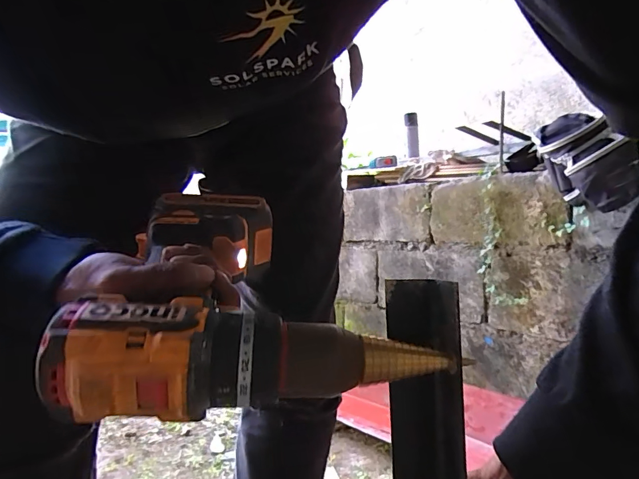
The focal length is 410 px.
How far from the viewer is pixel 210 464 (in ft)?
3.540

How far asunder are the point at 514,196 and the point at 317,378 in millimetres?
983

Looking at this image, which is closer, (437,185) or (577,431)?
(577,431)

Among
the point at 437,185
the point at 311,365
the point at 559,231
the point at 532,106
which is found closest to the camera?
the point at 311,365

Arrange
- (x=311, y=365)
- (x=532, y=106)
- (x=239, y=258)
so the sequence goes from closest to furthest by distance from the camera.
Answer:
(x=311, y=365) < (x=239, y=258) < (x=532, y=106)

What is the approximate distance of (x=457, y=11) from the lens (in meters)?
1.776

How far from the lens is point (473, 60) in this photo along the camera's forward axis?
173.1cm

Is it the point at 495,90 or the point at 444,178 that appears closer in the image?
the point at 444,178

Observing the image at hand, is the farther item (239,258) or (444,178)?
(444,178)

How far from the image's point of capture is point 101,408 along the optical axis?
19.9 centimetres

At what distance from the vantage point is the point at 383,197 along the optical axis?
1.379 m

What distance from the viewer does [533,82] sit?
156.4cm

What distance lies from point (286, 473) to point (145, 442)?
35.62 inches

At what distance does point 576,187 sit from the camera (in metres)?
0.893

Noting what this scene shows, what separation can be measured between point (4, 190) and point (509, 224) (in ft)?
3.394

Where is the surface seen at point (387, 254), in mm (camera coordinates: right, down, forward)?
(225, 50, 1360)

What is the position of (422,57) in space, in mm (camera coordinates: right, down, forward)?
(466, -824, 1851)

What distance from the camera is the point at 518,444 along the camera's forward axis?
0.247 m

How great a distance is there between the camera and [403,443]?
0.271 metres

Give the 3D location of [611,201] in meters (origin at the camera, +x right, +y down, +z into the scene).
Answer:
(0.592, -0.077, 0.831)

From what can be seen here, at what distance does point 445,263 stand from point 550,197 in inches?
13.01

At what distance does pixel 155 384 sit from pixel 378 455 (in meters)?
1.056

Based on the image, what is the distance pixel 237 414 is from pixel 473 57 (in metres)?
1.667
